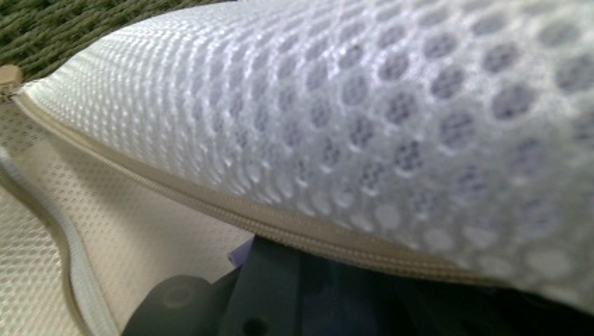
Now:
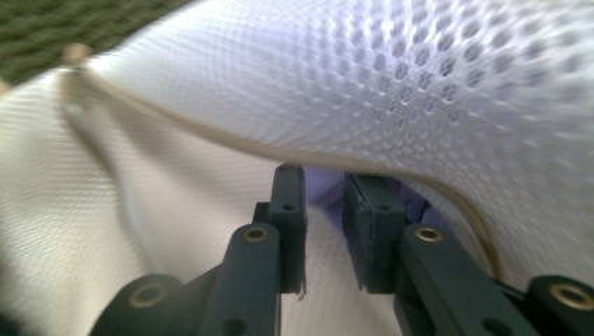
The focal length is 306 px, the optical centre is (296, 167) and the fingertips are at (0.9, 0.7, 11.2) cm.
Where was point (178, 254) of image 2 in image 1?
out of view
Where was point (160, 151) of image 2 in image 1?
[121, 198]
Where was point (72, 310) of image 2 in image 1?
out of view
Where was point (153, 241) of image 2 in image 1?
[108, 326]
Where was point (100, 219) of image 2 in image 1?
[41, 293]
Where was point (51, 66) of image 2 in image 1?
out of view
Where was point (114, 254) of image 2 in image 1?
out of view
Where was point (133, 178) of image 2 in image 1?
[89, 235]
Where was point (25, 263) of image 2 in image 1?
out of view
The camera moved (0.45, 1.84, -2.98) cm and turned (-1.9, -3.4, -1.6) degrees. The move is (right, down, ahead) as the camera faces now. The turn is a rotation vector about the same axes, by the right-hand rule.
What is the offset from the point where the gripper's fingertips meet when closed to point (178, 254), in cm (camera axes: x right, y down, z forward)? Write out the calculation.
In image 1: out of view, so can't triangulate
Estimated depth ≈ 14.3 cm
Right of the camera = (x - centre x) × depth / focal length = (178 - 296) × 14.3 / 306 = -5.5 cm
Down from the camera = (y - centre y) × depth / focal length = (254 - 167) × 14.3 / 306 = 4.1 cm
From the fingertips = (right, down, depth) - fingertips = (-5.5, 4.1, 14.3) - (0.9, 0.7, 11.2) = (-6.4, 3.4, 3.1) cm
Is that point where the fingertips would close? no
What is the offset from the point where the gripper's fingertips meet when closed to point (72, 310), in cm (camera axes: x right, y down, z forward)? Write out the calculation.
In image 1: out of view, so can't triangulate
Estimated depth ≈ 14.1 cm
Right of the camera ≈ -10.5 cm
Down from the camera ≈ 6.7 cm
From the fingertips = (right, down, depth) - fingertips = (-10.5, 6.7, 14.1) - (0.9, 0.7, 11.2) = (-11.4, 6.0, 2.9) cm
Is that point where the fingertips would close? no
